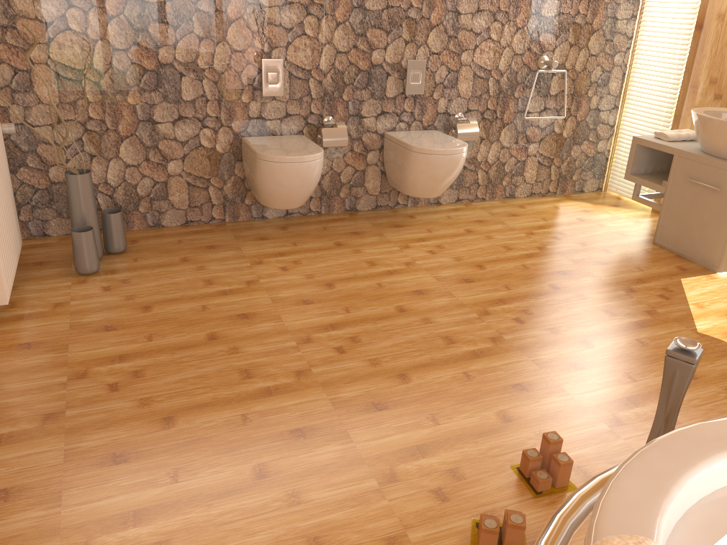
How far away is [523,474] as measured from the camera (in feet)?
6.20

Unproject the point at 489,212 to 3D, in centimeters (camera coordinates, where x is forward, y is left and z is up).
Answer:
(420, -83, 40)

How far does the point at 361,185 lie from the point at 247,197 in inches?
28.4

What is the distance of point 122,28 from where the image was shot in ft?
10.4

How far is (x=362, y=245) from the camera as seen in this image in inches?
140

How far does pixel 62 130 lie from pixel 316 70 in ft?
4.55

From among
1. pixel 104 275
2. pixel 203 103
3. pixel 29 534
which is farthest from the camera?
pixel 203 103

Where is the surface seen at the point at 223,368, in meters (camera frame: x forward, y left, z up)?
(2.35, 0.51, -0.35)

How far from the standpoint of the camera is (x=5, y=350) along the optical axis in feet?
7.86

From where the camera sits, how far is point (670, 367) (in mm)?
1697

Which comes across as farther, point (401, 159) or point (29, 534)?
point (401, 159)

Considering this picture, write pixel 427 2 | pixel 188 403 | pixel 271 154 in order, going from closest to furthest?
pixel 188 403 → pixel 271 154 → pixel 427 2

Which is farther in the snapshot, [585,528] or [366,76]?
[366,76]

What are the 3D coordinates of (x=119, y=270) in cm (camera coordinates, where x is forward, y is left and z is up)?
(310, 118, 1)

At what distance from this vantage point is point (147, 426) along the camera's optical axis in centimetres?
202

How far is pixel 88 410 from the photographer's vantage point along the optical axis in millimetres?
2083

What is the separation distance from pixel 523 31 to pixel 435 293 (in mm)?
2008

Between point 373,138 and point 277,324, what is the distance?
5.49 feet

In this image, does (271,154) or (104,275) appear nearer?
(104,275)

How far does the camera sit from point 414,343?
8.46 feet

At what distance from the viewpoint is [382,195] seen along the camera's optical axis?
4094mm

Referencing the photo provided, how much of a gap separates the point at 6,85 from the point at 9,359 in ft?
4.94

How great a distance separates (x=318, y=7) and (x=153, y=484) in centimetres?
269
